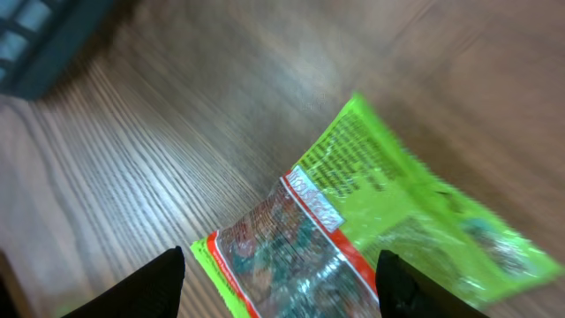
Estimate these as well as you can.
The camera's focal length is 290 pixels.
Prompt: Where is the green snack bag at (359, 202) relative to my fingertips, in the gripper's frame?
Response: Move the gripper 4.8 cm to the right, 2.6 cm down and 7.5 cm forward.

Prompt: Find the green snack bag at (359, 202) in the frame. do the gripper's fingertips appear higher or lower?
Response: In the frame, the gripper's fingertips appear lower than the green snack bag at (359, 202).

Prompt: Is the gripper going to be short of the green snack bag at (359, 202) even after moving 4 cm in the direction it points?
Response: yes

